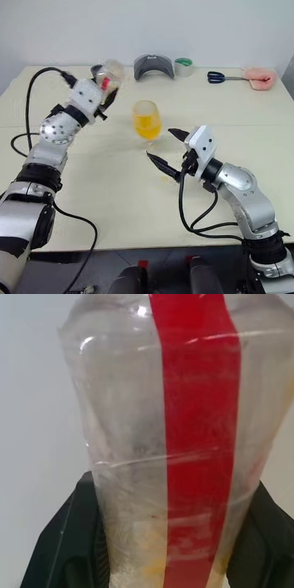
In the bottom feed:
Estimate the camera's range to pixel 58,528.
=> 6.1 centimeters
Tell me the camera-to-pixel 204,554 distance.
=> 6.8 centimeters
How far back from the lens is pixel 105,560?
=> 6.7 centimeters
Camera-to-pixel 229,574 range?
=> 7.1 centimeters
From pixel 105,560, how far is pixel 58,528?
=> 1.5 centimeters
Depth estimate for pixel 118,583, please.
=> 7.5 centimeters
